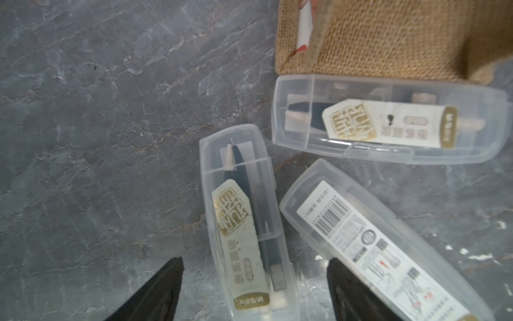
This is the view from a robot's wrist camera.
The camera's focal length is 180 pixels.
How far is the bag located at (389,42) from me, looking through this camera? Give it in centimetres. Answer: 9.9 centimetres.
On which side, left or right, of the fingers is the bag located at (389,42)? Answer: Right.
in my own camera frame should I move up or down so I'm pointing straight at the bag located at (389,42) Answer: Up.
